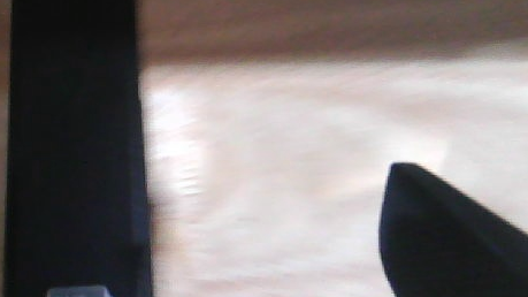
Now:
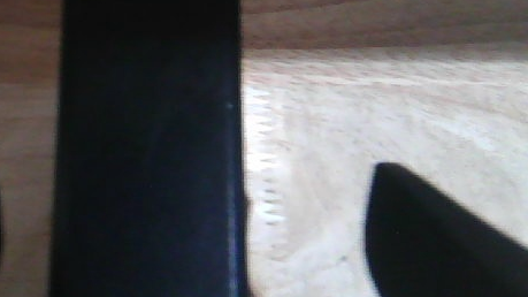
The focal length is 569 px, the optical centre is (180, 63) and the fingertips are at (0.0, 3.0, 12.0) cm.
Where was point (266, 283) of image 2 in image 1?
[185, 241]
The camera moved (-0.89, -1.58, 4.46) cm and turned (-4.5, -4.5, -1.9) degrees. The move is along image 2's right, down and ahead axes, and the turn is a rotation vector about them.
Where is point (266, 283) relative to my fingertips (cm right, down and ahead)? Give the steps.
Same point in image 1: (185, 241)
Lens distortion: small
Without the rotation = (185, 241) rotated by (4.5, 4.5, 1.9) degrees = (224, 194)
Shift in y = 194 − 283 = -89 px
Pixels from centre = 194 − 63 = 131 px
Depth = (focal length × move down − pixels from centre × move ahead) / shift = (569 × (-1.58) − 131 × 4.46) / (-89) = (-899.02 − 584.26) / (-89) = -1483.28 / (-89) = 16.7 cm
Right of the camera = (x − centre x) × depth / focal length = (266 − 180) × 16.7 / 569 = 2.5 cm
Down from the camera = (y − centre y) × depth / focal length = (283 − 63) × 16.7 / 569 = 6.5 cm
From the fingertips = (right, down, depth) − fingertips = (2.5, 6.5, 16.7) − (0.0, 3.0, 12.0) = (2.5, 3.5, 4.7) cm
If I closed now, would that point be between the fingertips? no
